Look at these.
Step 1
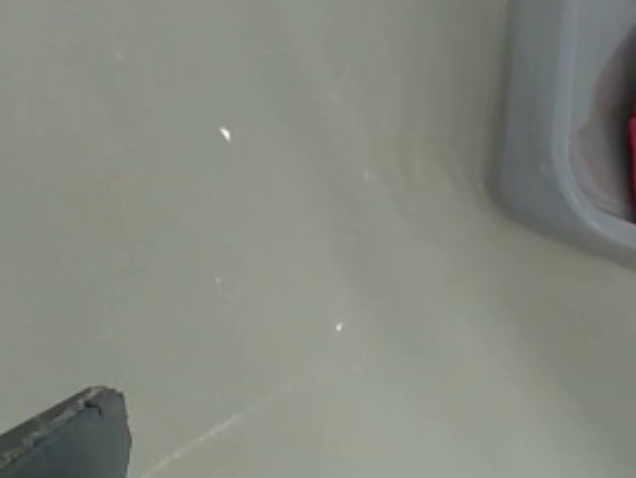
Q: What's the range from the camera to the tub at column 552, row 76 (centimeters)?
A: 50.6
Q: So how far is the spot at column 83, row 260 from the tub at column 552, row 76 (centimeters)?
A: 27.2
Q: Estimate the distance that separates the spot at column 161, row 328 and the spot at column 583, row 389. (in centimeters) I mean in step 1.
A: 25.8
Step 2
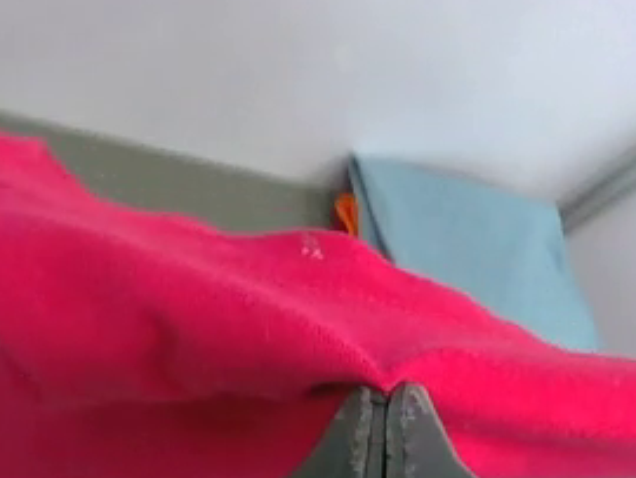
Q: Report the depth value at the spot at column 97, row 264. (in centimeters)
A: 18.2
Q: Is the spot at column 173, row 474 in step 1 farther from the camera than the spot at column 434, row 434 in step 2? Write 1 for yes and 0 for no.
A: 1
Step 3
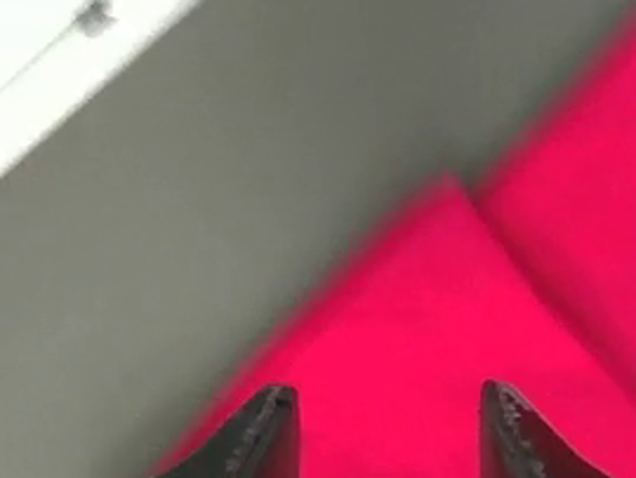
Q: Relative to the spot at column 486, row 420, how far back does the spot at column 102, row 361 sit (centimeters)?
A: 8.7
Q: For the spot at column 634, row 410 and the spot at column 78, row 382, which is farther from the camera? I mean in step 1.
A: spot at column 634, row 410
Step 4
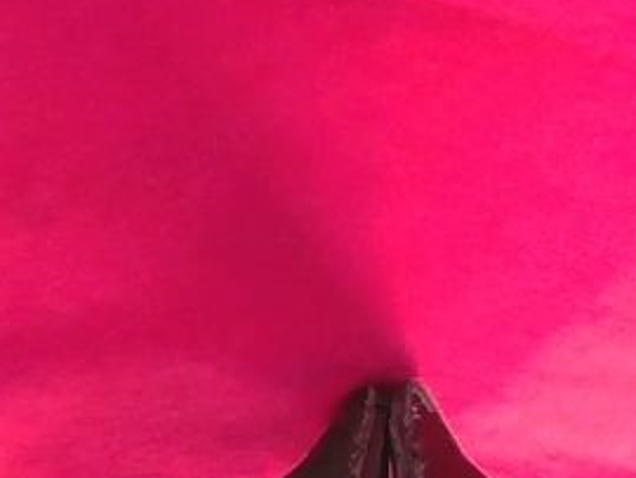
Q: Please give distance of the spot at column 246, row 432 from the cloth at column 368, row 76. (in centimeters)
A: 6.0
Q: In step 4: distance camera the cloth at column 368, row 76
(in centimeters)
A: 11.8
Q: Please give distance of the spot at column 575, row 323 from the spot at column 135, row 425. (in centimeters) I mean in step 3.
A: 10.8
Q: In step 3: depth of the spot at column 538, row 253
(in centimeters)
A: 20.6
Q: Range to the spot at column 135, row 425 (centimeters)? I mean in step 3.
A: 22.4
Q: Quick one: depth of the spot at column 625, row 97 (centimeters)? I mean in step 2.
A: 92.4
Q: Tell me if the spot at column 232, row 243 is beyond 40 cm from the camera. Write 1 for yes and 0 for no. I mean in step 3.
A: 0
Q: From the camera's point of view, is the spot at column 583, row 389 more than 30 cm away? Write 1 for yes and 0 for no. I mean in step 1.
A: 1
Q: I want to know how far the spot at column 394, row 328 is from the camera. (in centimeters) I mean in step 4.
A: 14.1
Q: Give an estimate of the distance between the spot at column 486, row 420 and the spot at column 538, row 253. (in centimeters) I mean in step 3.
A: 7.8
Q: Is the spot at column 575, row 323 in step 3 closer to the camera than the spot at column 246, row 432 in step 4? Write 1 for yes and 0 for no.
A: 0
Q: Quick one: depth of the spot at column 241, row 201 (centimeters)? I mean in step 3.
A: 21.4
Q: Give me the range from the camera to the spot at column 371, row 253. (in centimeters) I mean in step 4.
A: 13.2
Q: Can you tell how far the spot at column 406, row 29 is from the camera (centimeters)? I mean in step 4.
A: 11.5
